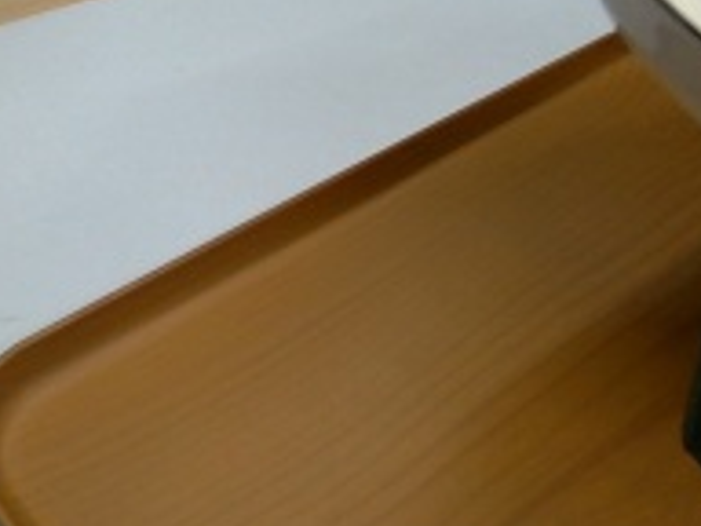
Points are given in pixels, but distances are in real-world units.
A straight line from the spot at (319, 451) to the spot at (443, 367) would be 4.9 centimeters long.
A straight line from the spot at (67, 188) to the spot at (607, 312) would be 19.5 centimeters long.
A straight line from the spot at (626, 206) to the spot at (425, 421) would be 13.7 centimeters long.
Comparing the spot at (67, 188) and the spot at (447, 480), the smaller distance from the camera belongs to the spot at (447, 480).
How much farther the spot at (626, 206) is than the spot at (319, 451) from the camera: 10.2 centimeters.
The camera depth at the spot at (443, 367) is 23.9 centimeters.
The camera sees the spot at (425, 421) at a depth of 22.2 centimeters.
